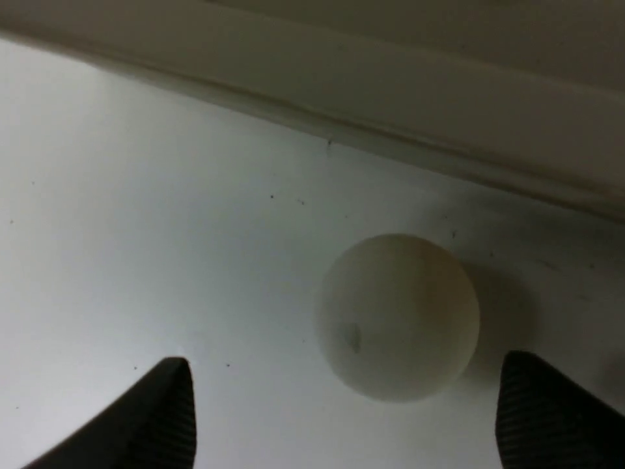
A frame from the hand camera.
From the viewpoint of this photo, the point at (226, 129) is 0.202 m away.
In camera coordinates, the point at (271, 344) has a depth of 0.173 m.
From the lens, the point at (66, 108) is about 0.223 m away.
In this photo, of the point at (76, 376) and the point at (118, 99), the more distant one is the point at (118, 99).
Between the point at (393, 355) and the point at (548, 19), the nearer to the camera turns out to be the point at (393, 355).
